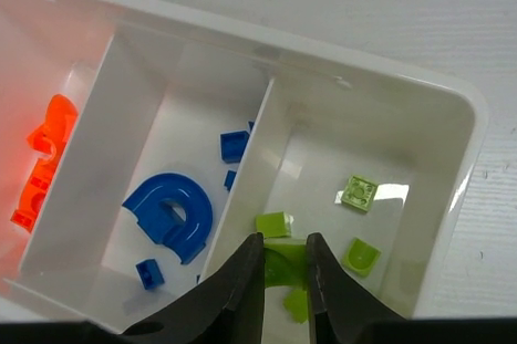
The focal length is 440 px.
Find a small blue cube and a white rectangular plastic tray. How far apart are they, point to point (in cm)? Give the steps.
Small blue cube: at (148, 269), depth ≈ 24.9 cm
White rectangular plastic tray: at (161, 77), depth ≈ 26.1 cm
Difference in the image plane ≈ 11.2 cm
Depth difference = 26.1 − 24.9 = 1.2 cm
Total distance = √(difference in the image plane² + depth difference²) = √(11.2² + 1.2²) = 11.3 cm
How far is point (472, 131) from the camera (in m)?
0.156
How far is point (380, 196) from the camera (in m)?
0.246
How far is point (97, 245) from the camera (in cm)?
25.6
